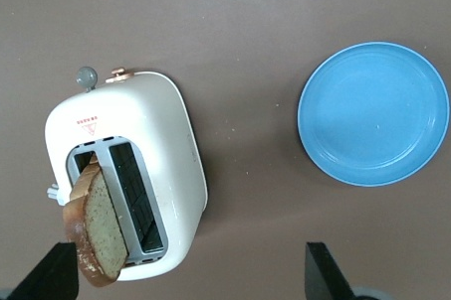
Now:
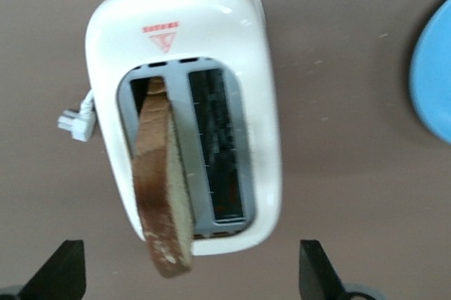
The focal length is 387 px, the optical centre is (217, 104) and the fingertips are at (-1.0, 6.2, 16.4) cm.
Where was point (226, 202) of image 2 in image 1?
[154, 238]
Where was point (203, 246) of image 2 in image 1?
[135, 271]
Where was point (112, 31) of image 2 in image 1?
[58, 125]
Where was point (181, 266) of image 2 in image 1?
[101, 275]
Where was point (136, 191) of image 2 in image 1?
[65, 222]
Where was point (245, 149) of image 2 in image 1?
[153, 195]
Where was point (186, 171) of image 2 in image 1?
[117, 214]
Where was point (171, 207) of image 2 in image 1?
[90, 232]
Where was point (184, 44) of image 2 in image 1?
[102, 129]
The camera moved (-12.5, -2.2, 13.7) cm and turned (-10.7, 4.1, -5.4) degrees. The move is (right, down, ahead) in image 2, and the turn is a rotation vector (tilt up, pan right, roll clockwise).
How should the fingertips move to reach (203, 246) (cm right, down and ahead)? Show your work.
In image 1: (135, 271)
Lens distortion: small
Corrected for the turn = (135, 271) rotated by (10.7, -4.1, 5.4) degrees = (100, 184)
Shift in x = 100 - 203 = -103 px
Pixels from centre = 100 - 217 = -117 px
Depth = (focal length * move right - pixels from centre * move ahead) / shift = (387 * (-12.5) - (-117) * 13.7) / (-103) = (-4837.5 - (-1602.9)) / (-103) = -3234.6 / (-103) = 31.4 cm
Right of the camera = (x - centre x) * depth / focal length = (203 - 217) * 31.4 / 387 = -1.1 cm
Down from the camera = (y - centre y) * depth / focal length = (246 - 104) * 31.4 / 387 = 11.5 cm
Offset = (right, down, depth) - fingertips = (-1.1, 11.5, 31.4) - (-1.0, 6.2, 16.4) = (-0.1, 5.3, 15.0) cm
Between the fingers? no
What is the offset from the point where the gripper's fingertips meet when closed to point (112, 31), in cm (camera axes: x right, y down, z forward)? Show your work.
In image 1: (58, 125)
Lens distortion: small
Corrected for the turn = (58, 125) rotated by (10.7, -4.1, 5.4) degrees = (25, 35)
Shift in x = 25 - 112 = -87 px
Pixels from centre = 25 - 217 = -192 px
Depth = (focal length * move right - pixels from centre * move ahead) / shift = (387 * (-12.5) - (-192) * 13.7) / (-87) = (-4837.5 - (-2630.4)) / (-87) = -2207.1 / (-87) = 25.4 cm
Right of the camera = (x - centre x) * depth / focal length = (112 - 217) * 25.4 / 387 = -6.9 cm
Down from the camera = (y - centre y) * depth / focal length = (31 - 104) * 25.4 / 387 = -4.8 cm
Offset = (right, down, depth) - fingertips = (-6.9, -4.8, 25.4) - (-1.0, 6.2, 16.4) = (-5.9, -11.0, 9.0) cm
Between the fingers? no
